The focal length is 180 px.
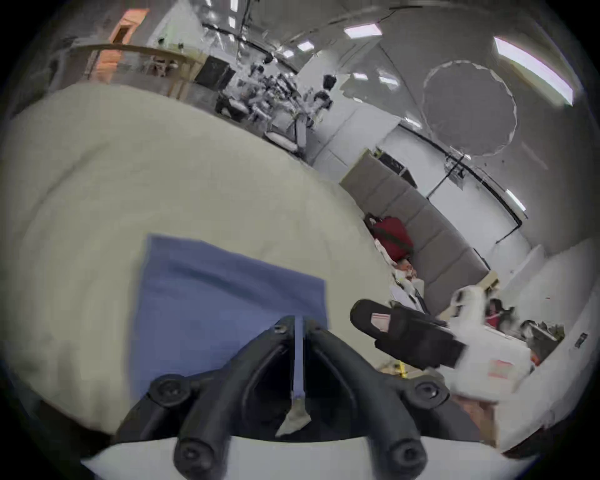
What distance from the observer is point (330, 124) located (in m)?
3.205

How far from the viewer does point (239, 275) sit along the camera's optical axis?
22.3 centimetres

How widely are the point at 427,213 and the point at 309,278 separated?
821mm

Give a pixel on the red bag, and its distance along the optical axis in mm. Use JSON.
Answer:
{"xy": [392, 238], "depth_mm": 775}

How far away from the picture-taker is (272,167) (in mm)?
629

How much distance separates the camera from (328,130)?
126.75 inches

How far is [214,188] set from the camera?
0.316m

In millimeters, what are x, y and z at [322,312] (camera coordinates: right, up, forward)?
(35, -117, 274)

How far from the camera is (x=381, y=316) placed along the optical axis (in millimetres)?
151

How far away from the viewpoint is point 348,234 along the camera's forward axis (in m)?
0.633

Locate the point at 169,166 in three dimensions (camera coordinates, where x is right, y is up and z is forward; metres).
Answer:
(-0.256, 0.146, 0.268)

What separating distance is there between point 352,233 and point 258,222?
43.9 cm

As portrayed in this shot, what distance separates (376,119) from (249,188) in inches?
123.45

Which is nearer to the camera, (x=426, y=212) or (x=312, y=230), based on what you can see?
(x=312, y=230)

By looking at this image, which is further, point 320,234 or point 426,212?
point 426,212

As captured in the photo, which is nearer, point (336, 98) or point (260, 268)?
point (260, 268)

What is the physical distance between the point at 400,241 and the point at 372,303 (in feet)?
2.364

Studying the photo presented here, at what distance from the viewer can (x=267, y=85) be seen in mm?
2683
